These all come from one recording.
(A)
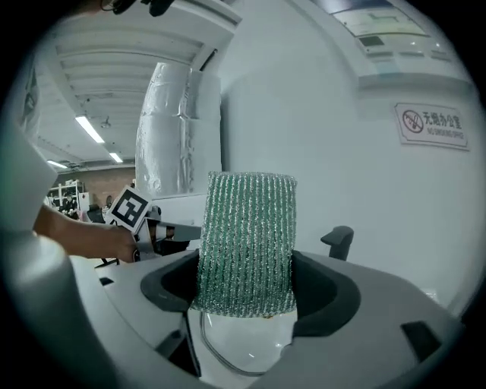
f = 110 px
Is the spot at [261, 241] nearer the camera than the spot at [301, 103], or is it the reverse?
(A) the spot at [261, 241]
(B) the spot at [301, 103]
A
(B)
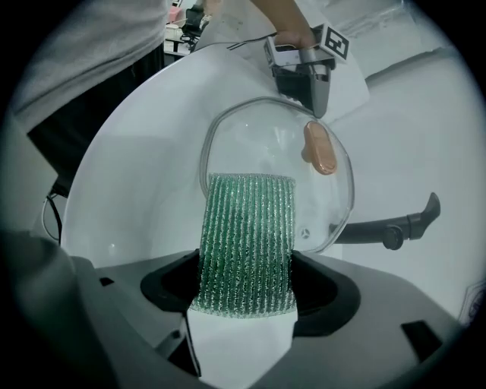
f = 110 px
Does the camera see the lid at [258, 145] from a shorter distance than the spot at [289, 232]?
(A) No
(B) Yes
A
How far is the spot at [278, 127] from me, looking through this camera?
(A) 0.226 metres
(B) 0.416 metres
A
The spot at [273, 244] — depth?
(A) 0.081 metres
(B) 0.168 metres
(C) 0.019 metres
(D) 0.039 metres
A
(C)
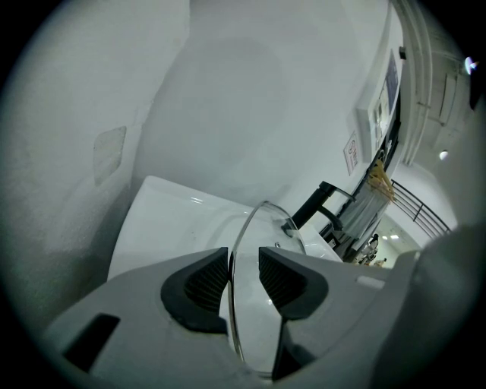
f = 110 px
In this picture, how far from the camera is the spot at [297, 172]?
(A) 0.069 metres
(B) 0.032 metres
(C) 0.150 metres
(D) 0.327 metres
D
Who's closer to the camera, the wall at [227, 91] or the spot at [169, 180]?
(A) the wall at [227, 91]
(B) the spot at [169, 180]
A
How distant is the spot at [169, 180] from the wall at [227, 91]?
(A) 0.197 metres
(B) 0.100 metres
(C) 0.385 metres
A
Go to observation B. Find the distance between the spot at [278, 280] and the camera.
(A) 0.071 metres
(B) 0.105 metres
A
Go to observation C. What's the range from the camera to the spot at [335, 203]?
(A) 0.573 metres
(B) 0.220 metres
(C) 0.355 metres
A
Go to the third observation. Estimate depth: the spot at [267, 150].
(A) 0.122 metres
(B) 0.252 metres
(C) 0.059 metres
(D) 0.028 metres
B
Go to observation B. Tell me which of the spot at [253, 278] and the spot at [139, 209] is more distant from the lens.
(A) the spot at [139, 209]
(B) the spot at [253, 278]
A
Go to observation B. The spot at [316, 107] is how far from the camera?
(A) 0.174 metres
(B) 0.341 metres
A
